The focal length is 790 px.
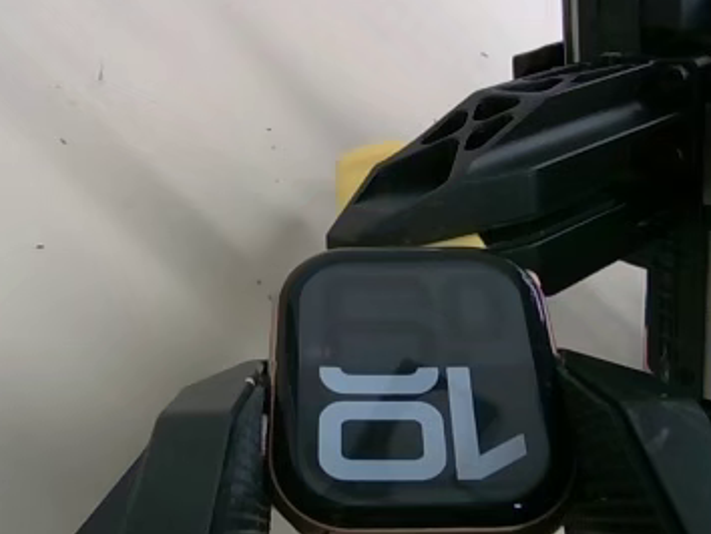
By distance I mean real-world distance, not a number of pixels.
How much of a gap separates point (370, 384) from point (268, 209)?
13.2 centimetres

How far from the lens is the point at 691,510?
63 millimetres

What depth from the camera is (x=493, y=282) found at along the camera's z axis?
0.101 meters

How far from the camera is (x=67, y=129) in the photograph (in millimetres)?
183

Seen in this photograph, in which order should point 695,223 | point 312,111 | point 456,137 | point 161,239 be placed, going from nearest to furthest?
point 456,137, point 695,223, point 161,239, point 312,111

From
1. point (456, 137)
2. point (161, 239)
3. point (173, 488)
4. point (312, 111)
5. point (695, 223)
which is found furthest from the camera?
point (312, 111)

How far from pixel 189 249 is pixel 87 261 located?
0.092 feet

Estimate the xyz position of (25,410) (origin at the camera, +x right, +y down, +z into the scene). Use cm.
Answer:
(-6.0, 2.6, 14.1)

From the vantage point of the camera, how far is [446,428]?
0.286 feet

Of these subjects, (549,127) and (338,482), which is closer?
(338,482)

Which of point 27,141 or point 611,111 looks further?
point 27,141

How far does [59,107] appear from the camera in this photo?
0.607 feet

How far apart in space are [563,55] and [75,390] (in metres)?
0.122

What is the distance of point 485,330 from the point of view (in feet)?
0.314

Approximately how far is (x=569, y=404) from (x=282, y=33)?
0.689 feet

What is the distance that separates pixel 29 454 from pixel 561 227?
0.326 ft

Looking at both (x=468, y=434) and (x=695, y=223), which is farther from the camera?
(x=695, y=223)

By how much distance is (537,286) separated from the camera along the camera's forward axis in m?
0.102

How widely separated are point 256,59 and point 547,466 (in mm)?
195

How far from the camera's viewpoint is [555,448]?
0.284ft

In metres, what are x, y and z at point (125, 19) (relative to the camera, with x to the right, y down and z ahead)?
(-0.063, -0.068, 0.219)

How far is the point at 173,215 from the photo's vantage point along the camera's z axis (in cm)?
19.1

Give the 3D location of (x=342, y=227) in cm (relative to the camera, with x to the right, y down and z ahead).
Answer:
(-0.2, -0.6, 12.1)
